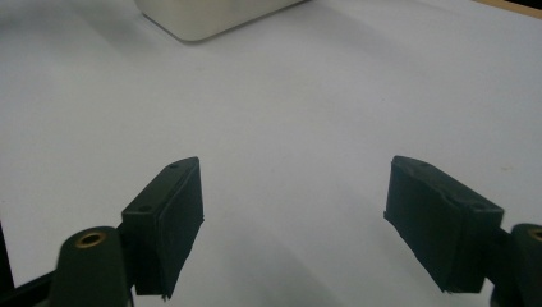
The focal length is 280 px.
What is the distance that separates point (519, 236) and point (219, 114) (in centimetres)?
18.4

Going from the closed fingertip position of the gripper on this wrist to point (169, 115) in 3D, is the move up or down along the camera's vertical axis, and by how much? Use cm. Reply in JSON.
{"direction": "up", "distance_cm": 3.5}

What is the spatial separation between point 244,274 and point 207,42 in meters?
0.233

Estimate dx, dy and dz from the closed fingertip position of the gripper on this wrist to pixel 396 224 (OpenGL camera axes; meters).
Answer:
(0.034, -0.018, 0.019)

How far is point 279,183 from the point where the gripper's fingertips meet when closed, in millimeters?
59

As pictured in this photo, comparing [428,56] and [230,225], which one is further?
[428,56]

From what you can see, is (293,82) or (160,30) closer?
(293,82)

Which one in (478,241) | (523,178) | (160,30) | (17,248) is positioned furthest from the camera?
(160,30)

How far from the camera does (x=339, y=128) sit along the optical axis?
201mm

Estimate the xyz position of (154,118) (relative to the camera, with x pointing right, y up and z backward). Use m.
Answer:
(-0.088, 0.026, -0.210)

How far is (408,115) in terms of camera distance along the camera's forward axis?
210mm

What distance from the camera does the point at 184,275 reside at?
5.34 inches

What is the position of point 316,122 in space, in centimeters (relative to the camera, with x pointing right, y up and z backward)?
(3.4, 2.3, -20.6)

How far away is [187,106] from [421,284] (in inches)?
7.50

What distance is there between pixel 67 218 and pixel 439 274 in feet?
0.593

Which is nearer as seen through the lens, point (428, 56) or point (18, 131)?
point (18, 131)

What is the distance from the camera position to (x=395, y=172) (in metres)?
0.092

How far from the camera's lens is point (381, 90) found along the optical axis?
0.230 m

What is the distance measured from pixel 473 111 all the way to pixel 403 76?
6.2cm

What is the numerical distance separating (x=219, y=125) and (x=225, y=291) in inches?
4.46

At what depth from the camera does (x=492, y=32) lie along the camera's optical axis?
0.968 feet

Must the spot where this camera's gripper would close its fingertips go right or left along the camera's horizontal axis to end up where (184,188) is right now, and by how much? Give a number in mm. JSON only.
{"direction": "left", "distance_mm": 33}

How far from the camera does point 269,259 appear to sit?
140mm

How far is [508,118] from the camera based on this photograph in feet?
0.682

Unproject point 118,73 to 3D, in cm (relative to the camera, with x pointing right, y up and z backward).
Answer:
(-13.8, 7.2, -25.0)

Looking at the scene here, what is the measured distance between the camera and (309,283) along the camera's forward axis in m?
0.133

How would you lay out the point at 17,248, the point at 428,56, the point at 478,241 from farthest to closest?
1. the point at 428,56
2. the point at 17,248
3. the point at 478,241
